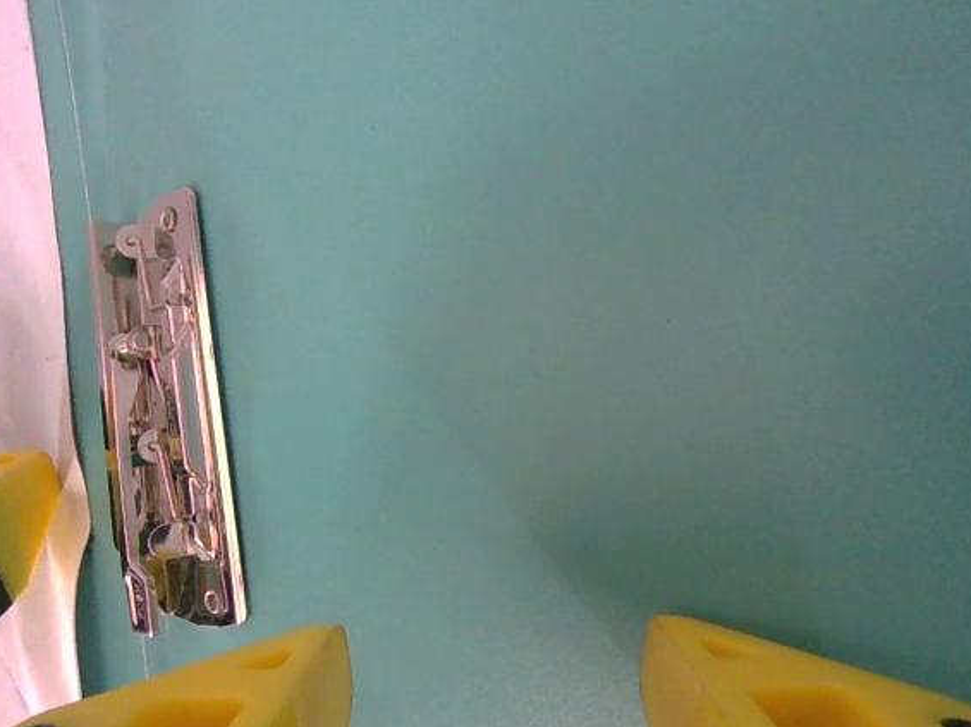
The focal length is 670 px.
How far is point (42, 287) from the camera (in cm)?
20.2
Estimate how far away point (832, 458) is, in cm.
8.1
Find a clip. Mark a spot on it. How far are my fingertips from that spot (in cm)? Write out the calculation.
Where the fingertips would meet: pixel (497, 653), depth: about 9.3 cm
Clip: pixel (176, 540), depth: about 15.3 cm
Ahead = object depth - fingertip depth = 15.3 - 9.3 = 6.0 cm
Right of the fingertips: about -7.3 cm
Down from the fingertips: about -0.3 cm
Distance = sqrt(ahead^2 + right^2 + down^2) = sqrt(6.0^2 + (-7.3)^2 + (-0.3)^2) = 9.5 cm
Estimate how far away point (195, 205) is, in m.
0.15
